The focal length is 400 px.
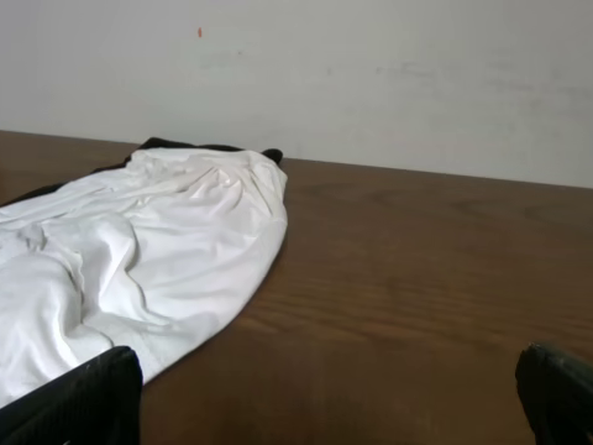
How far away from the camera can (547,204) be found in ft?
1.754

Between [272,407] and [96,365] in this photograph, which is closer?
[96,365]

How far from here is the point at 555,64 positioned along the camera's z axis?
0.508 meters

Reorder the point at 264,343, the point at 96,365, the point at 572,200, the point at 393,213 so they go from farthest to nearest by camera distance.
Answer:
the point at 572,200, the point at 393,213, the point at 264,343, the point at 96,365

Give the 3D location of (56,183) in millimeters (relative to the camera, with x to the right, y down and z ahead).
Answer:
(-296, -48, 520)

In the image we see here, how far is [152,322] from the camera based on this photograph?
31.6 cm

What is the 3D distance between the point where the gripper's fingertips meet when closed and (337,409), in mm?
193

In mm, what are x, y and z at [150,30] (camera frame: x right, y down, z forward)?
(-196, -259, 557)

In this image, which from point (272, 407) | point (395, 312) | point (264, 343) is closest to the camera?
point (272, 407)

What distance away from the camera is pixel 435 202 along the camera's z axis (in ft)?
1.728

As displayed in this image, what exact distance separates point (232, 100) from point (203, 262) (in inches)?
11.95

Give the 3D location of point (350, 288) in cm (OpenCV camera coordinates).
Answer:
(5.0, 6.1, 36.9)

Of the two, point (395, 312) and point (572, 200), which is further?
point (572, 200)

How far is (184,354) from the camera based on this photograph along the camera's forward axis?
11.39 inches

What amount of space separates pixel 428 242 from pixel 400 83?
240mm

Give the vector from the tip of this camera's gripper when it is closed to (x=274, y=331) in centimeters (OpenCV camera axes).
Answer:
(-2.4, 5.3, 22.6)

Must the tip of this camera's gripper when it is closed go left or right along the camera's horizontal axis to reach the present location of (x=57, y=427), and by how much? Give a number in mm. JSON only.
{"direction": "left", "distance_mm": 47}

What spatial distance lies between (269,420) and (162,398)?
0.072 metres

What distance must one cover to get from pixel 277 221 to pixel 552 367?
35.9 cm

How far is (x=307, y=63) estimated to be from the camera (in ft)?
1.805

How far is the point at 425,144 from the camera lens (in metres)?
0.586

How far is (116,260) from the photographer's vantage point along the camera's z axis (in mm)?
345

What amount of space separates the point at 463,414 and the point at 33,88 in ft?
2.284

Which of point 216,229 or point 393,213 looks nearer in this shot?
point 216,229

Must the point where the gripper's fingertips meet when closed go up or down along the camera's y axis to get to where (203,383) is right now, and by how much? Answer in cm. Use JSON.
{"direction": "down", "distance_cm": 7.6}

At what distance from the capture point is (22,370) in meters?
0.254

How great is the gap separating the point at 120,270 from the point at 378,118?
1.318 feet
